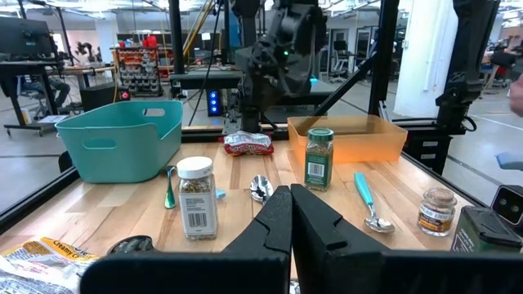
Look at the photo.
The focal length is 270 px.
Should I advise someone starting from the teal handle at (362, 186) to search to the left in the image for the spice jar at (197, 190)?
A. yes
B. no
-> A
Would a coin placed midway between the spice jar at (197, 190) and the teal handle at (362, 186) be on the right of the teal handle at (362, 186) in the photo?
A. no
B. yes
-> A
